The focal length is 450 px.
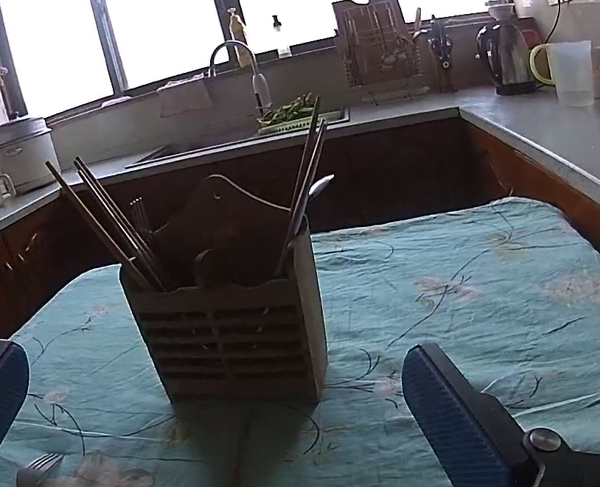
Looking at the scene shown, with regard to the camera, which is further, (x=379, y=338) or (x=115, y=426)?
(x=379, y=338)

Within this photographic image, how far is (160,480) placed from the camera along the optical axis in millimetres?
302

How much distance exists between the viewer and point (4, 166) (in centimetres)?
152.3

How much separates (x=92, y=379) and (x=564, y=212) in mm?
725

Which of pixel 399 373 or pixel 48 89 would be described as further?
pixel 48 89

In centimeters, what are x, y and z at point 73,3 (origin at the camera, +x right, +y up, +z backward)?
(-114.7, 127.1, -192.5)

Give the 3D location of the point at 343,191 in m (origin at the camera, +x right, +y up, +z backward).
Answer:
(0.140, 0.162, -1.424)

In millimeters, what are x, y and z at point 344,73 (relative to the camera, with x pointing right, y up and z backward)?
(203, 696, -1790)

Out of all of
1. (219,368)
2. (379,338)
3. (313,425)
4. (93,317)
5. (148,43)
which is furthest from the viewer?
(148,43)

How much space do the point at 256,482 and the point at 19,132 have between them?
176.0 cm

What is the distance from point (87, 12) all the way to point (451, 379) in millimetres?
2481

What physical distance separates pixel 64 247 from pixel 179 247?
1361mm

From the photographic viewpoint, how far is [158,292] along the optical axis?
1.152 ft

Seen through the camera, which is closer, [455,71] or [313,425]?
[313,425]

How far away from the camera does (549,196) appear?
72.1 centimetres

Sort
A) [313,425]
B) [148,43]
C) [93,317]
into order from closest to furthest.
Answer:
1. [313,425]
2. [93,317]
3. [148,43]

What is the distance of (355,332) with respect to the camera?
45.1cm

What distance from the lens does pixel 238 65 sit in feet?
6.110

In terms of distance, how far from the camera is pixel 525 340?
1.213 feet

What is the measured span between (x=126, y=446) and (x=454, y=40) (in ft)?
5.832

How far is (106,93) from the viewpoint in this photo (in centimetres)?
211.3

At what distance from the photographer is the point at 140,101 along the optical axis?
193.5cm

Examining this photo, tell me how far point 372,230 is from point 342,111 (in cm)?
102.9
